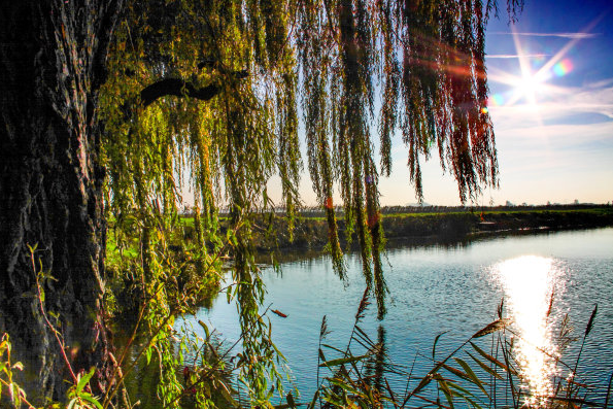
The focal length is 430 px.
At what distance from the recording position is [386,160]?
3.19 m

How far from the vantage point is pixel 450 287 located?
11.1 m

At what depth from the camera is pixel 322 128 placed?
10.5 feet

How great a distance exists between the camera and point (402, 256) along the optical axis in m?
17.0

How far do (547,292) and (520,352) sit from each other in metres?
4.22

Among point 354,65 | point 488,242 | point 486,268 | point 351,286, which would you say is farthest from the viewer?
point 488,242

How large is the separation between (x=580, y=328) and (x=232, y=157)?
7.79 metres

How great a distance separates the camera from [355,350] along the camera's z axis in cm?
684

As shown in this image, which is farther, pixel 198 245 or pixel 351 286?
pixel 351 286

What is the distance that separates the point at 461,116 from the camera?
2.87m

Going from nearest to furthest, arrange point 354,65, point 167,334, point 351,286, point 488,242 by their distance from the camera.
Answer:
1. point 167,334
2. point 354,65
3. point 351,286
4. point 488,242

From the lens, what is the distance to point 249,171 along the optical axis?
222 centimetres

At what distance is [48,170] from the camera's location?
1683 millimetres

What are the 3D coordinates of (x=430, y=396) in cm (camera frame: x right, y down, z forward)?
(154, 239, 539)

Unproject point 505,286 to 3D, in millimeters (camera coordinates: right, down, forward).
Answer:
(5122, 2125, 11186)

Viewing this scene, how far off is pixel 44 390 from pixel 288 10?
108 inches

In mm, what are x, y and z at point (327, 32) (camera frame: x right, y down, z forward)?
(149, -1242, 3137)

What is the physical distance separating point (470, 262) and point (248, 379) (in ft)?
47.1

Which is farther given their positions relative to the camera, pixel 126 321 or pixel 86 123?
pixel 126 321

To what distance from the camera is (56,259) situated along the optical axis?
171 centimetres

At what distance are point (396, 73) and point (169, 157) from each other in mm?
1855

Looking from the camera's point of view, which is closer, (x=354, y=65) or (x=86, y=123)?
(x=86, y=123)

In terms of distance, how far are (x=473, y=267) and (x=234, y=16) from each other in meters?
13.0
